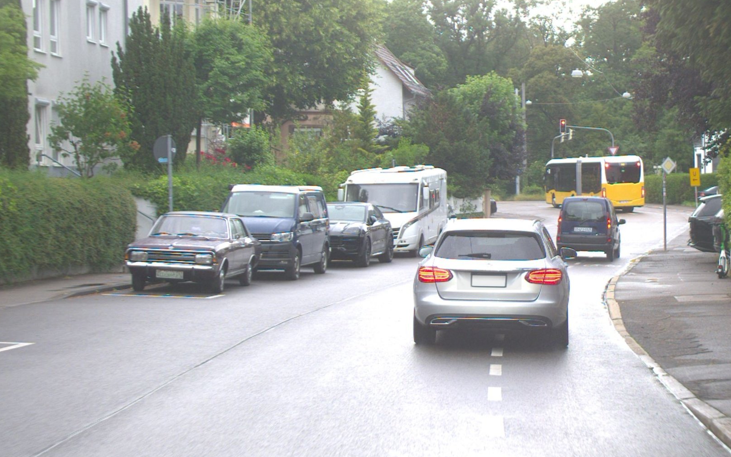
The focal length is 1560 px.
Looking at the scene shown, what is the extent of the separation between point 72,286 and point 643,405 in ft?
55.1

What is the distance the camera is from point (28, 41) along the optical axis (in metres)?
28.0

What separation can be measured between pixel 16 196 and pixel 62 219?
1970 millimetres

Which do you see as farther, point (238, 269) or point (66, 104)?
point (66, 104)

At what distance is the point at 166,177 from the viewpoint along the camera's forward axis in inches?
1591

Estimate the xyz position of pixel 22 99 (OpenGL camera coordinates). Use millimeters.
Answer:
(-6390, 2391, -29162)

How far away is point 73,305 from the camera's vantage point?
78.8 feet

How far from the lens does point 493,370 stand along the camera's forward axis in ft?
53.6

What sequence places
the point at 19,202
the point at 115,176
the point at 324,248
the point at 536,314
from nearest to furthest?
the point at 536,314
the point at 19,202
the point at 324,248
the point at 115,176

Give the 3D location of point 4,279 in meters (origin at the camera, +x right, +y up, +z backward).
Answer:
(-6.19, -0.86, -26.89)

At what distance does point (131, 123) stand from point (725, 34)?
23112 mm

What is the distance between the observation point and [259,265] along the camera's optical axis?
1176 inches

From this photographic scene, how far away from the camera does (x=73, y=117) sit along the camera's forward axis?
1316 inches

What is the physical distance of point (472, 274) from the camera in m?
16.6

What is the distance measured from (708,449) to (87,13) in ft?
108

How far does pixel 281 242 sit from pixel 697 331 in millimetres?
13812

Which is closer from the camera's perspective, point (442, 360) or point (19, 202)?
point (442, 360)

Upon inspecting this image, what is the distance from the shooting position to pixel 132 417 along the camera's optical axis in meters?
12.0

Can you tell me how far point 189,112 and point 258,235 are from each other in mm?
10902

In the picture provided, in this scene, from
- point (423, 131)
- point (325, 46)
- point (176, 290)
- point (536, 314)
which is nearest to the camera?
point (536, 314)

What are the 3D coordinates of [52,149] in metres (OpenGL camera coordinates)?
(-7.81, 1.96, -39.03)

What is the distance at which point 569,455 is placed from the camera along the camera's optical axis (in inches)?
404

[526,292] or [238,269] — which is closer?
[526,292]
